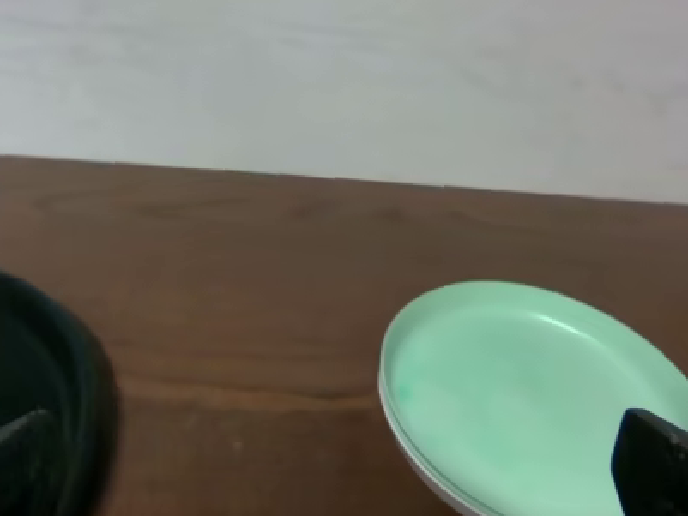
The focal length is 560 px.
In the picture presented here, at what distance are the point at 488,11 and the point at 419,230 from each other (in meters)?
0.219

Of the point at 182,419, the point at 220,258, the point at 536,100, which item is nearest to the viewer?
the point at 182,419

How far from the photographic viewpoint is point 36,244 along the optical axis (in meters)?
0.446

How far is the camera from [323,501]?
27.6 centimetres

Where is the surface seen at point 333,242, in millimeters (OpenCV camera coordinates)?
(-9, -14, 501)

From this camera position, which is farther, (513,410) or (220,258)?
(220,258)

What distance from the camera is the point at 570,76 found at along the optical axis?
0.571 metres

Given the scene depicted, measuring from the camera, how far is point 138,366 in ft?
1.122

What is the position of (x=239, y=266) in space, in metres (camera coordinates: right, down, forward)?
(-0.085, 0.007, 0.451)

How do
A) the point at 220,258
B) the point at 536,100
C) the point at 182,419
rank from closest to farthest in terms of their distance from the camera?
1. the point at 182,419
2. the point at 220,258
3. the point at 536,100

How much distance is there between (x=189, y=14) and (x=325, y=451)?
0.417m

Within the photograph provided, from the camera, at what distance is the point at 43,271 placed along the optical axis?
414 millimetres

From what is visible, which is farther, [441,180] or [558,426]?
[441,180]

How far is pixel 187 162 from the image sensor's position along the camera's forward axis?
59.2 centimetres

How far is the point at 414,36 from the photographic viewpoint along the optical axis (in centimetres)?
54.0

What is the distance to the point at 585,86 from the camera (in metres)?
0.577

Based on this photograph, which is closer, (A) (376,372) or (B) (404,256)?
(A) (376,372)

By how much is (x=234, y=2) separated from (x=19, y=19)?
20.4 cm

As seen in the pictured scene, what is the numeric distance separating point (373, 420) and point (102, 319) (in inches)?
7.72

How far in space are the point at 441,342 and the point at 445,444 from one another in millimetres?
80

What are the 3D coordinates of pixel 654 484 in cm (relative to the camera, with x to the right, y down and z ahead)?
(4.7, 3.4, 8.5)

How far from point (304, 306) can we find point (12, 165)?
0.373 metres

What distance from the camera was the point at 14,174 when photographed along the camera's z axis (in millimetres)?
547
